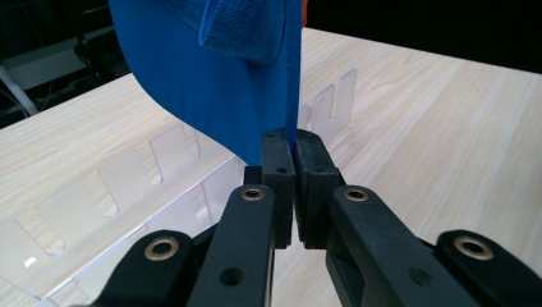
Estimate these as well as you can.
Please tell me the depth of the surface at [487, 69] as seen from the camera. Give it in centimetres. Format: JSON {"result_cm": 37.0}
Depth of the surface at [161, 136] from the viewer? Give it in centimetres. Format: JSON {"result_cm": 21.1}
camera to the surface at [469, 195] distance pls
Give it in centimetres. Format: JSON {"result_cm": 22.5}
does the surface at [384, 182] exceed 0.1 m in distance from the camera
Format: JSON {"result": true}
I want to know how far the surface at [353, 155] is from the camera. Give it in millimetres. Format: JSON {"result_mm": 270}
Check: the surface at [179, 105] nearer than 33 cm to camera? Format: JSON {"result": true}
